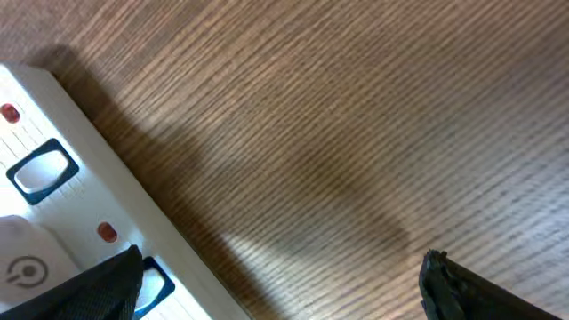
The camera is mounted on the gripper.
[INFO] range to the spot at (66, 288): 6.6 cm
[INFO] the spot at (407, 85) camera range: 9.7 cm
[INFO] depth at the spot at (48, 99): 10.7 cm
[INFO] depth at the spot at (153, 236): 10.6 cm
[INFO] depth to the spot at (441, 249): 10.2 cm
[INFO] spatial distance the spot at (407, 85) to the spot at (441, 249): 5.9 cm
